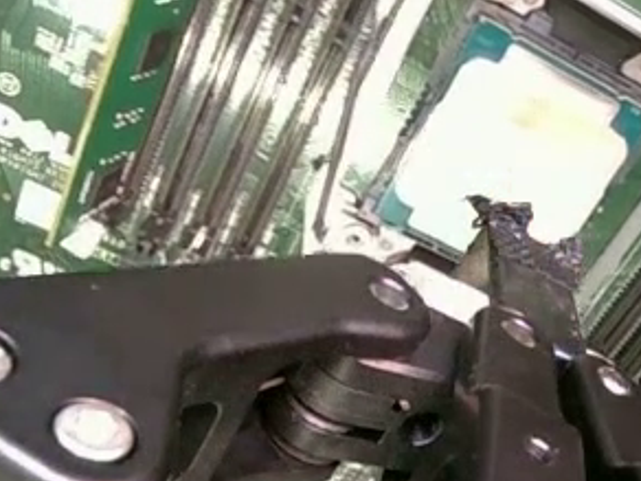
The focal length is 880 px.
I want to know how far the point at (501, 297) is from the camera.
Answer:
Relative to the camera, the point at (501, 297) sits at a depth of 5.5 inches.
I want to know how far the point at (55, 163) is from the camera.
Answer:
Relative to the camera, the point at (55, 163) sits at a depth of 8.9 inches.
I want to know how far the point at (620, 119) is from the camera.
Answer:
Relative to the camera, the point at (620, 119) sits at a depth of 7.5 inches.
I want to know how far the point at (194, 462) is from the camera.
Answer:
Relative to the camera, the point at (194, 462) sits at a depth of 3.9 inches.
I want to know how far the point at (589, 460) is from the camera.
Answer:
Relative to the camera, the point at (589, 460) sits at a depth of 4.2 inches.
